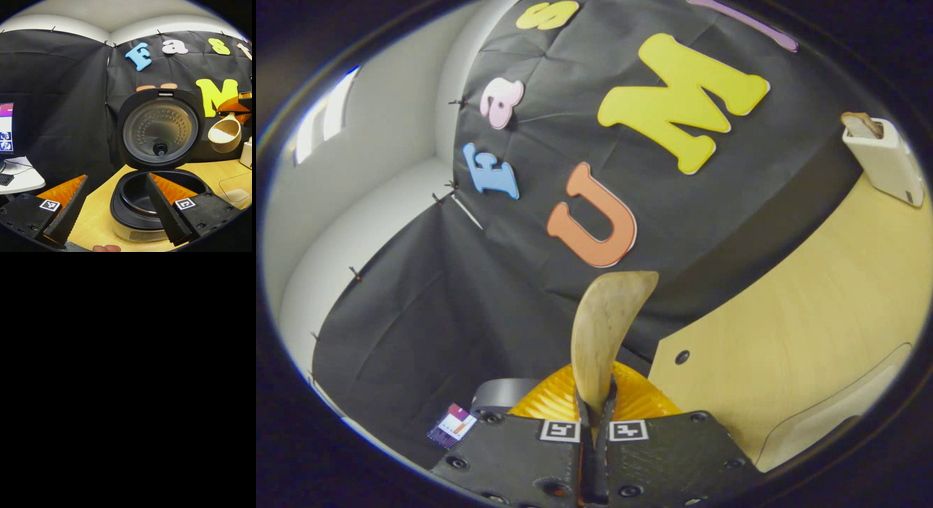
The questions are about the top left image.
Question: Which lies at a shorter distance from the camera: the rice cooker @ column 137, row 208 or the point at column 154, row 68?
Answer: the rice cooker @ column 137, row 208

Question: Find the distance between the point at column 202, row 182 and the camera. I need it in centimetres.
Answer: ~18.6 centimetres

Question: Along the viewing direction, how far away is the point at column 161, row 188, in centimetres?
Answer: ~10.1 centimetres

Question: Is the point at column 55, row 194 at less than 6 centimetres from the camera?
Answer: no

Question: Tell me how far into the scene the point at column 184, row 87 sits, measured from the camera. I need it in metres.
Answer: ~0.664 metres

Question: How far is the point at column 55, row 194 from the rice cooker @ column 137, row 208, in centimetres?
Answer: ~13.0 centimetres

